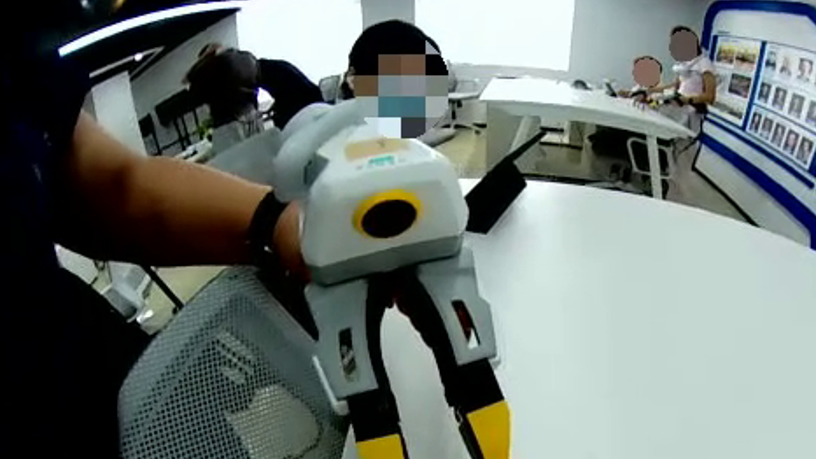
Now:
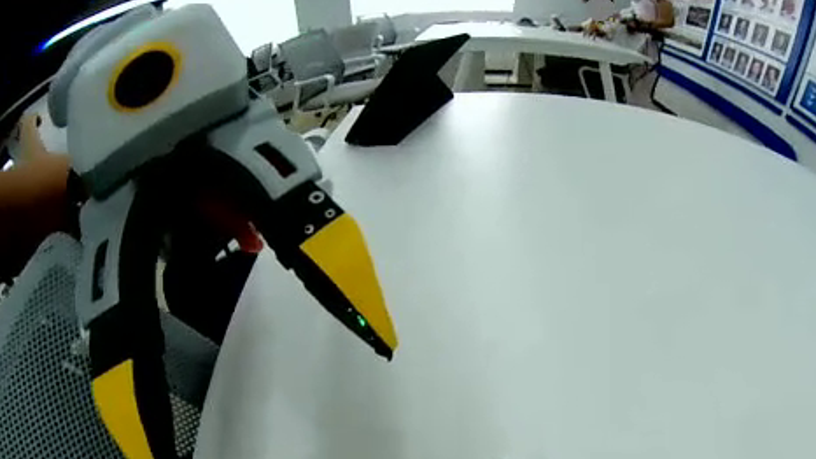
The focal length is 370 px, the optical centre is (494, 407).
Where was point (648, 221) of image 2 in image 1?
[675, 326]
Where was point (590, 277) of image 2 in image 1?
[629, 371]
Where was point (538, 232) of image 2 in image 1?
[596, 333]
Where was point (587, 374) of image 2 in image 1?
[621, 437]
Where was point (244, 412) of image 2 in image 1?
hidden
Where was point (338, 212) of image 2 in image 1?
moved
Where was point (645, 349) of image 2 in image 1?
[659, 424]
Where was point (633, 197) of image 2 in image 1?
[666, 303]
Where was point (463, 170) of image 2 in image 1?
[543, 270]
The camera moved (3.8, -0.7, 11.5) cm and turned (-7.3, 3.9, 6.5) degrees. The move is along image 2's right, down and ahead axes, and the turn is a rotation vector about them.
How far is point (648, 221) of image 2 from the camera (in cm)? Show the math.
Match in image 1: (675, 326)
Lens distortion: too large to triangulate
Depth ≈ 26.1 cm
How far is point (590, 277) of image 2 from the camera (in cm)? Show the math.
Match in image 1: (629, 371)
Lens distortion: too large to triangulate
Depth ≈ 22.4 cm
